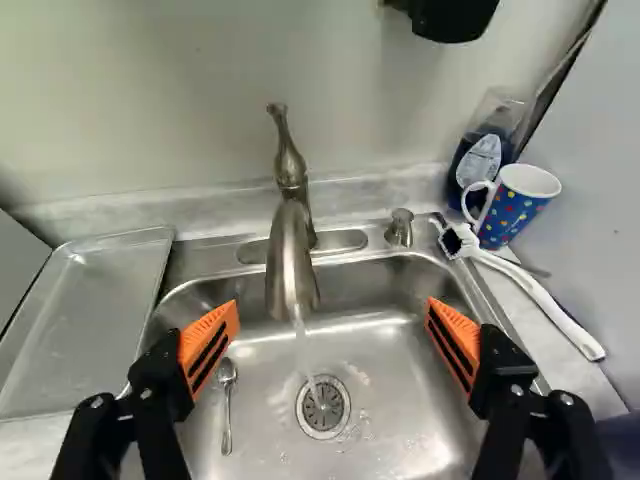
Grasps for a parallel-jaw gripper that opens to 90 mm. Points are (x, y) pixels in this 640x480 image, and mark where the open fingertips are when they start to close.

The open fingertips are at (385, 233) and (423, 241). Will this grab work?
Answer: No

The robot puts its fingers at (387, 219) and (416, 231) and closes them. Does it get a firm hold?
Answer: Yes

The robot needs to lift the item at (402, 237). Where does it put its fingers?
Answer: [[383, 223], [418, 230]]

